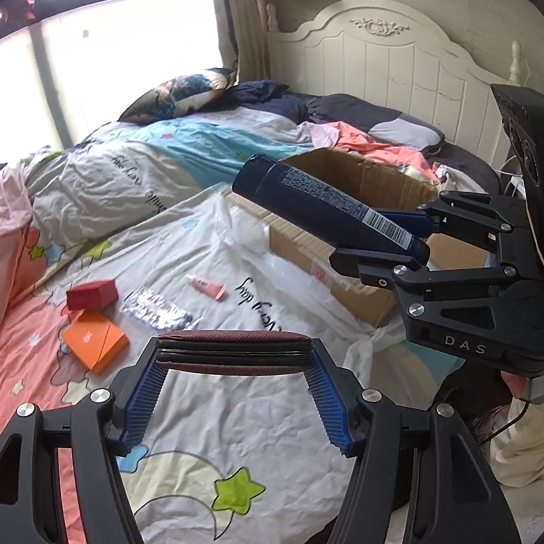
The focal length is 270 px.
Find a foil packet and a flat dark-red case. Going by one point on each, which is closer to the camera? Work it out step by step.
Foil packet: pixel (157, 311), depth ≈ 40.3 cm
Flat dark-red case: pixel (234, 347), depth ≈ 10.1 cm
Depths: 10.1 < 40.3
Answer: flat dark-red case
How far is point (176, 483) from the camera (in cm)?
24.0
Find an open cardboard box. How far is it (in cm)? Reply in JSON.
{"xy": [359, 179], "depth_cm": 41.9}
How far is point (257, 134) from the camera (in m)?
0.70
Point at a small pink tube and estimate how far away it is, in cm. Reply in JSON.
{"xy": [208, 286], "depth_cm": 42.8}
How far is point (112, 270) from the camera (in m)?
0.49
